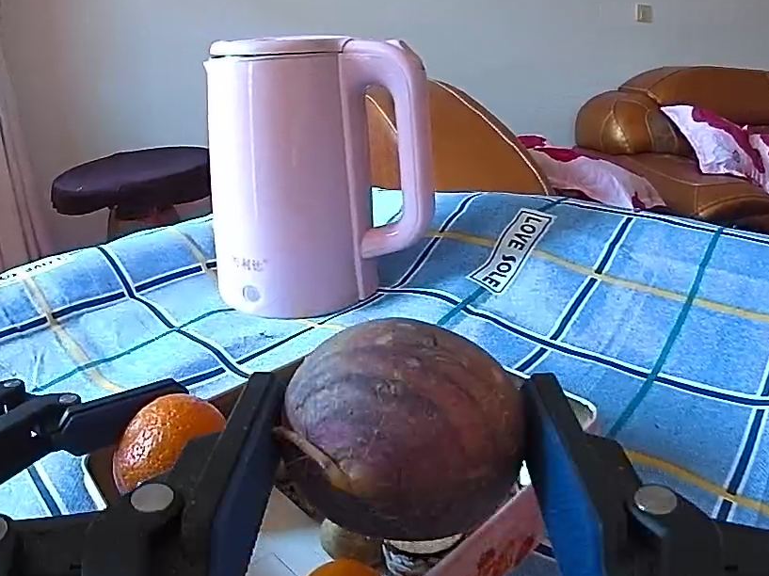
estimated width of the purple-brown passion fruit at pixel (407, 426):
45 millimeters
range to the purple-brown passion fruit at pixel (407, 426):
95 millimeters
